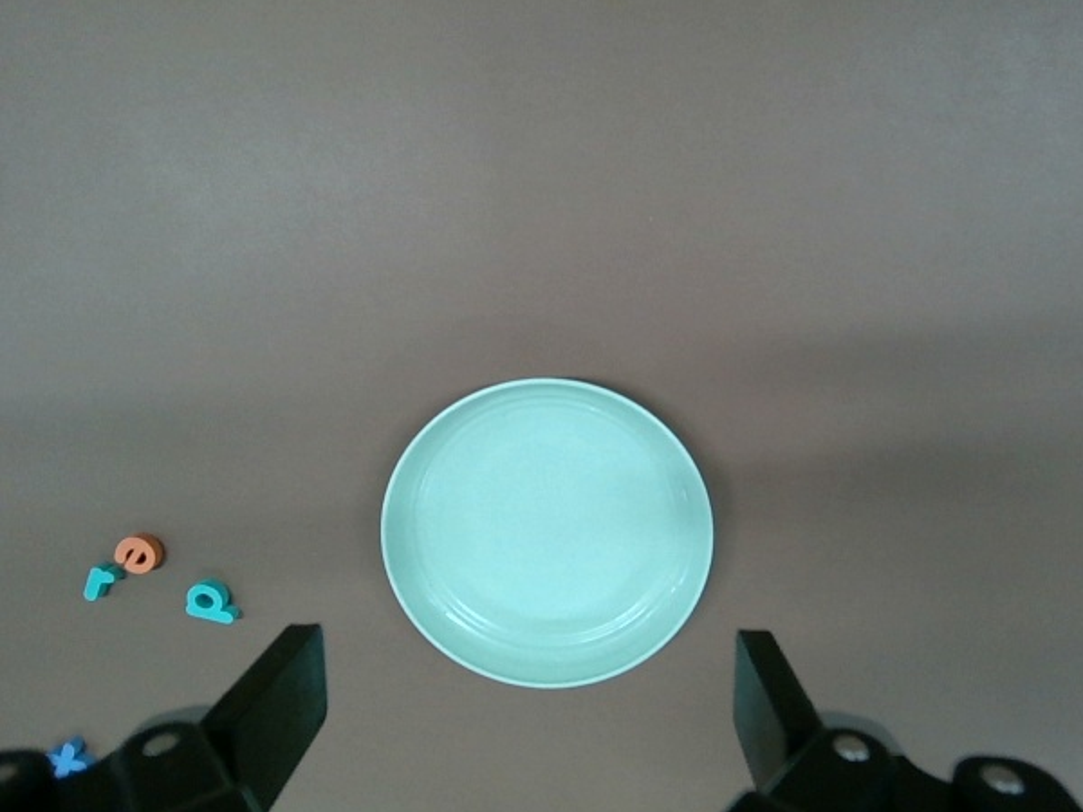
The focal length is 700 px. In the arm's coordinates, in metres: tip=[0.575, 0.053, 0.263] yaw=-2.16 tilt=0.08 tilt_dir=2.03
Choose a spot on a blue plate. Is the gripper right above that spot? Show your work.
Blue plate: pixel (547, 527)
Going straight down, the gripper lands at: (577, 410)
Gap right in the image ~ -0.019 m
Gap up in the image ~ -0.076 m
Image right, in the arm's axes = (cos(yaw), sin(yaw)) = (cos(-2.16), sin(-2.16)) = (-0.556, -0.831)
Image up, in the arm's axes = (-sin(yaw), cos(yaw)) = (0.831, -0.556)
Move = gap right * image right + gap up * image up = -0.019 * (-0.556, -0.831) + (-0.076) * (0.831, -0.556) = (-0.053, 0.058) m
Goal = tip + move = (0.575, 0.053) + (-0.053, 0.058) = (0.522, 0.111) m
Distance to move = sqrt((-0.053)**2 + 0.058**2) = 0.079 m
Lined up (within 0.02 m)? 0.079 >= 0.02, so no
